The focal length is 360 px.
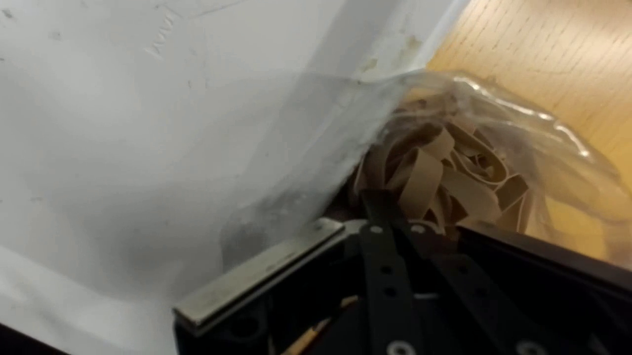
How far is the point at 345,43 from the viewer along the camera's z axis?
15.3 centimetres

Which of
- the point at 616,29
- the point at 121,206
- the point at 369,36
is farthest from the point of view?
the point at 616,29

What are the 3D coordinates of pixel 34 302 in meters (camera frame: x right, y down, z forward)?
(-0.148, 0.065, 0.191)

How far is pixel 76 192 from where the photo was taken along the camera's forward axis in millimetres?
178

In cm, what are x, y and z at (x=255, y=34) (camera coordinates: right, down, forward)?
(-2.6, -6.3, 15.7)

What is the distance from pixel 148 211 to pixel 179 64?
0.240 ft

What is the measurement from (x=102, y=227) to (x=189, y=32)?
0.11 m

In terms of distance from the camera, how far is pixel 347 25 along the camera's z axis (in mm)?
151

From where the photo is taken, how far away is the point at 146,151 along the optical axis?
0.17m

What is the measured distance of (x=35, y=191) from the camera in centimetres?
17.7

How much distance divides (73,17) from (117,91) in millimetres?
34

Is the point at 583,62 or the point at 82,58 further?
the point at 583,62

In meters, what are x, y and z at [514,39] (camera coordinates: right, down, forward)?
(0.163, -0.115, 0.298)

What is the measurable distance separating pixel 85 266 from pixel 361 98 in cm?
16.5

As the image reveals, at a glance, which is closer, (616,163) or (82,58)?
(82,58)

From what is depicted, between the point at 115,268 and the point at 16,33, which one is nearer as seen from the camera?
the point at 16,33

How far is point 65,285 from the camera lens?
0.19 meters

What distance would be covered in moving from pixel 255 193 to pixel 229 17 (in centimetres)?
7.9

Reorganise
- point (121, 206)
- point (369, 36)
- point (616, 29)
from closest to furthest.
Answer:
point (369, 36)
point (121, 206)
point (616, 29)

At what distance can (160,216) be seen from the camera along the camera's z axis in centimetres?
18.0

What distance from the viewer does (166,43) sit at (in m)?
0.16

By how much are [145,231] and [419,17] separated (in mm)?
162

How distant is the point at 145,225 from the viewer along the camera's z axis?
182mm
